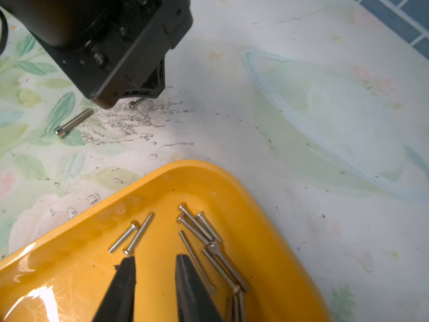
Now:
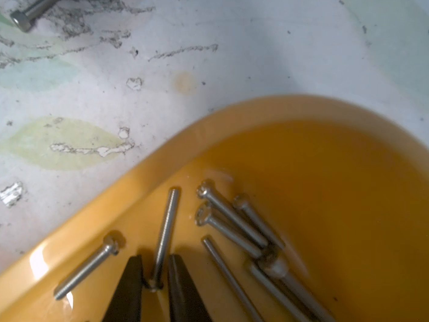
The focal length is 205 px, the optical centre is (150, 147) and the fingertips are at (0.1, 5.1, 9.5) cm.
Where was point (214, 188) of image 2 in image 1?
[186, 206]
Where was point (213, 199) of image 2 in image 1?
[185, 211]
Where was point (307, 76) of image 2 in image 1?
[235, 159]
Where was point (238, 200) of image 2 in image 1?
[197, 214]
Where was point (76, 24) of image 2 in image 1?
[130, 130]
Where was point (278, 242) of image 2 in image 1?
[218, 238]
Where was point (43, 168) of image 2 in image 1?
[108, 188]
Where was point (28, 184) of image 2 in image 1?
[101, 195]
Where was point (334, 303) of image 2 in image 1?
[250, 278]
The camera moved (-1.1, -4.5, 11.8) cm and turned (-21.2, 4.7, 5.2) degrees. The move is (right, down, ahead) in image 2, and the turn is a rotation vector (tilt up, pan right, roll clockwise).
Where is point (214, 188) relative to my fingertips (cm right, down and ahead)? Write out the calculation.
Same point in image 1: (186, 206)
Lens distortion: small, but non-square pixels can throw off triangulation
Depth ≈ 10.2 cm
Right of the camera = (x - centre x) × depth / focal length = (214 - 150) × 10.2 / 205 = 3.2 cm
Down from the camera = (y - centre y) × depth / focal length = (188 - 147) × 10.2 / 205 = 2.0 cm
Offset = (right, down, depth) - fingertips = (3.2, 2.0, 10.2) - (0.1, 5.1, 9.5) = (3.1, -3.1, 0.7) cm
Is that point where the fingertips would close? no
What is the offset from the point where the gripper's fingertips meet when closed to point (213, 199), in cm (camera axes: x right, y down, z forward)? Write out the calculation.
Same point in image 1: (185, 211)
Lens distortion: small
Without the rotation = (185, 211) rotated by (21.2, -4.7, -5.2) degrees = (169, 130)
Disparity in y = 130 - 199 = -69 px
Pixels from centre = 130 - 147 = -17 px
Depth = (focal length × move down - pixels from centre × move ahead) / disparity = (205 × (-4.5) - (-17) × 11.8) / (-69) = (-922.5 - (-200.6)) / (-69) = -721.9 / (-69) = 10.5 cm
Right of the camera = (x - centre x) × depth / focal length = (213 - 150) × 10.5 / 205 = 3.2 cm
Down from the camera = (y - centre y) × depth / focal length = (199 - 147) × 10.5 / 205 = 2.7 cm
Offset = (right, down, depth) - fingertips = (3.2, 2.7, 10.5) - (0.1, 5.1, 9.5) = (3.1, -2.4, 1.0) cm
Is that point where the fingertips would close? no
